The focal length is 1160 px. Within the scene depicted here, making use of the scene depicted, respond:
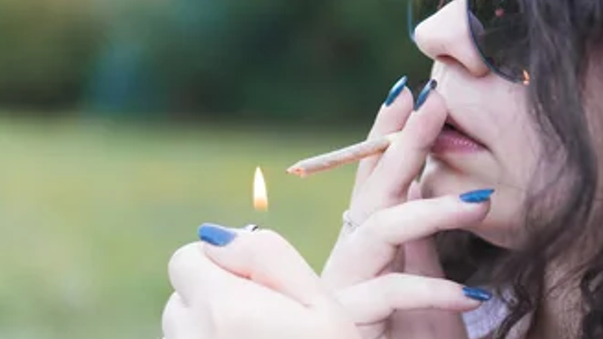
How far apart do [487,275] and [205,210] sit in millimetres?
6147

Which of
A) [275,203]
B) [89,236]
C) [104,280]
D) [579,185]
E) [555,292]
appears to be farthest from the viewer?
[275,203]

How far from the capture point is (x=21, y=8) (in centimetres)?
1645

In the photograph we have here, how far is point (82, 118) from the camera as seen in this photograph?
15.6 metres

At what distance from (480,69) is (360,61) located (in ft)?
49.6

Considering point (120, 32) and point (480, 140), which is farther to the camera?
point (120, 32)

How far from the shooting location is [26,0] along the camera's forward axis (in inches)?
649

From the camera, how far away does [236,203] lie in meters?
8.00

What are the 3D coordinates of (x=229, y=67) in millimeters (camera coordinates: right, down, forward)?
(-1052, -1493, 16930)

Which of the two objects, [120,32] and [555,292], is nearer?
[555,292]

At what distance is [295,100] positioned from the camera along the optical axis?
16558 mm

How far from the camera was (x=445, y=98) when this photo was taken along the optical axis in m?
1.41

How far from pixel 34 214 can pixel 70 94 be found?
29.0ft

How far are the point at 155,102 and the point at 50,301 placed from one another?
11.6m

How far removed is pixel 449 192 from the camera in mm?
1394

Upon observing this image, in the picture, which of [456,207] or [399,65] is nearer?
[456,207]

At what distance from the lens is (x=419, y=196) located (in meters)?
1.47

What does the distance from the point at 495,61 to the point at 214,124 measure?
49.8ft

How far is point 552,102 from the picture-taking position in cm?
127

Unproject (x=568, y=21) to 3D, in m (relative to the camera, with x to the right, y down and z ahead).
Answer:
(0.28, -0.16, 1.25)

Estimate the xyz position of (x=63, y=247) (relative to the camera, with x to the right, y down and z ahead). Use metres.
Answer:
(-1.35, 0.44, 6.50)

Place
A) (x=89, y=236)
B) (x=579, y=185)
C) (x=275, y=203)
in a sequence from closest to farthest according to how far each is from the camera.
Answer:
(x=579, y=185) < (x=89, y=236) < (x=275, y=203)

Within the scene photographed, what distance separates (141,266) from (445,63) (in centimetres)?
468
